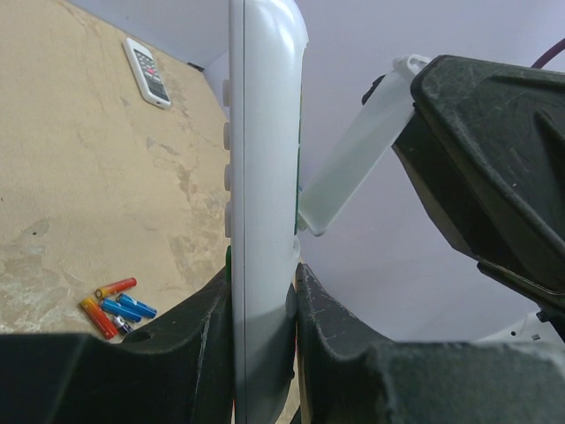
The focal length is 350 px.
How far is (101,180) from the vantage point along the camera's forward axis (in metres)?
0.400

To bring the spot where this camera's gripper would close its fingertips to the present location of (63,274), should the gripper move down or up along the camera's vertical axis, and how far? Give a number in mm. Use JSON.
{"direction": "down", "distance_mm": 29}

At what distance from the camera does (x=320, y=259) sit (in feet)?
2.709

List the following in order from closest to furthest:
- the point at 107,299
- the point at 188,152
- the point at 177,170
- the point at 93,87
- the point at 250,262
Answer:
the point at 250,262 → the point at 107,299 → the point at 93,87 → the point at 177,170 → the point at 188,152

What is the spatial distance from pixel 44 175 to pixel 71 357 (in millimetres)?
384

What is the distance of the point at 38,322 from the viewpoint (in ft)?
0.890

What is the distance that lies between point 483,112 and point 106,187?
1.347ft

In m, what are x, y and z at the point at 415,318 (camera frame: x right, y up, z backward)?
(0.283, -0.230, -0.761)

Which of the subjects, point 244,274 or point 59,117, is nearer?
point 244,274

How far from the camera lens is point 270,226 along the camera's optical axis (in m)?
0.092

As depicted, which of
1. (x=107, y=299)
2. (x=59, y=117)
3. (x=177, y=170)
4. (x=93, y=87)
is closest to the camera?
(x=107, y=299)

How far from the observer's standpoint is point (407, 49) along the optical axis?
73.4 centimetres

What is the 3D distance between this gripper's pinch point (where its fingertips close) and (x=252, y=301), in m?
0.052

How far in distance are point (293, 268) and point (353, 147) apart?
0.042 meters

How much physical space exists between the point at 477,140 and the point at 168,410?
0.306 feet

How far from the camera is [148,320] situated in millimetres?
359

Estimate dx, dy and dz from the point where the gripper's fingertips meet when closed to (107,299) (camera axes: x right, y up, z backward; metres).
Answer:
(-0.163, -0.055, -0.175)

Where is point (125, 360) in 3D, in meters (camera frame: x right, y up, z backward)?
(-0.019, -0.018, -0.041)

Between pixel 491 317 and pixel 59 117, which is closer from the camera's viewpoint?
pixel 59 117

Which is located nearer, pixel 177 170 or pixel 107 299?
pixel 107 299

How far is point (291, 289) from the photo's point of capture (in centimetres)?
10.3

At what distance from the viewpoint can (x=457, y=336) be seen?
732 mm

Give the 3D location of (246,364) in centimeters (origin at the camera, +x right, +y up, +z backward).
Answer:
(-1.2, -4.3, -10.0)

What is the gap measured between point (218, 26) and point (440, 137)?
0.829m

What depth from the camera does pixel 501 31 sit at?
669 millimetres

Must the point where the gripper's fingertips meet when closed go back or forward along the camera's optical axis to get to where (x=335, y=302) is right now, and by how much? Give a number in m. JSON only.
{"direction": "back", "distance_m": 0.049}

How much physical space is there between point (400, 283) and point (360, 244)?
123 mm
